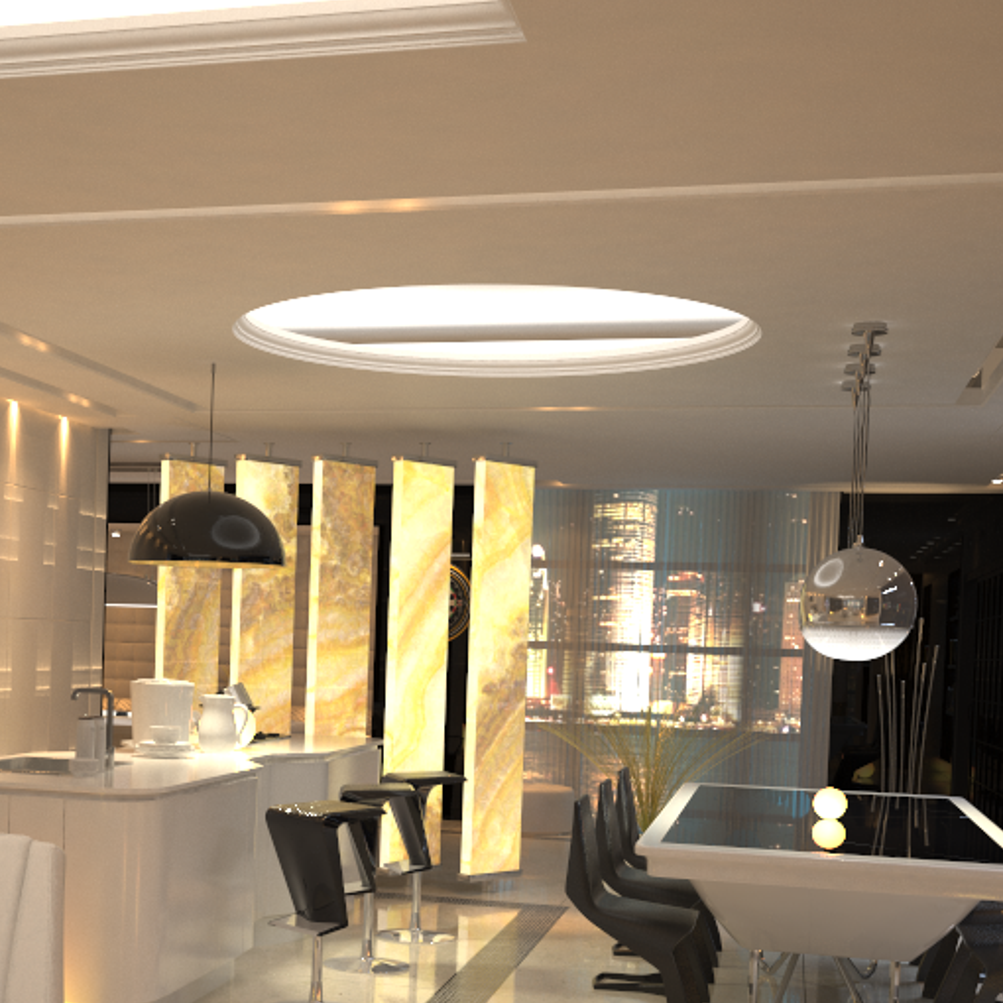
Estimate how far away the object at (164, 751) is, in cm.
749.1
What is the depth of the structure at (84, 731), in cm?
669.1
